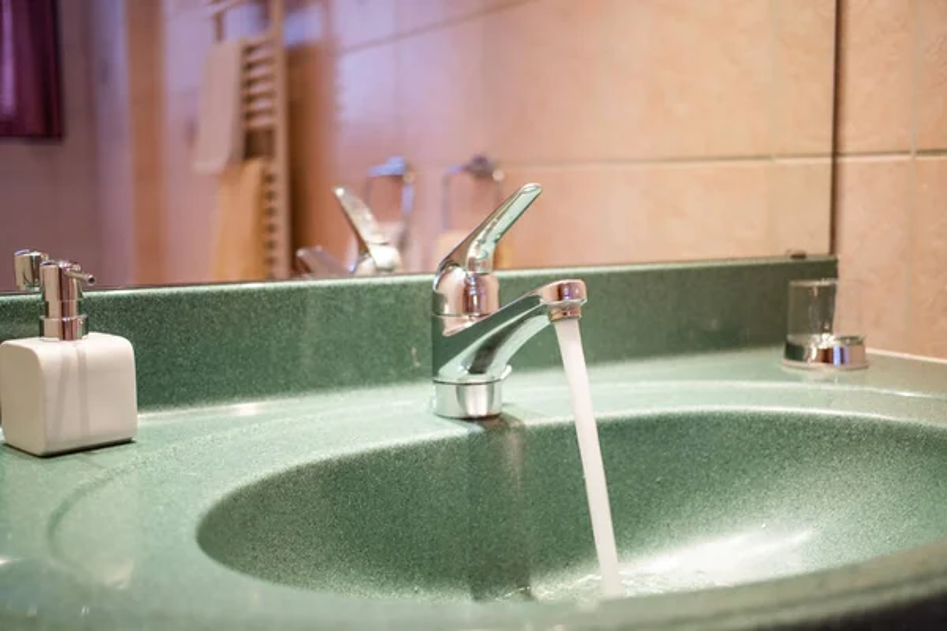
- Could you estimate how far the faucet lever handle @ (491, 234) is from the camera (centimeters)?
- About 108 centimetres.
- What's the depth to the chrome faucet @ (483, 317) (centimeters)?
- It's about 109 centimetres away.
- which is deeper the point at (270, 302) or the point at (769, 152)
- The point at (769, 152), I'd say.
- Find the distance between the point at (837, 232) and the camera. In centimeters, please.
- Roughly 140 centimetres from the viewpoint.
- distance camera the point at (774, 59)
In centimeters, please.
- Depth: 139 centimetres.
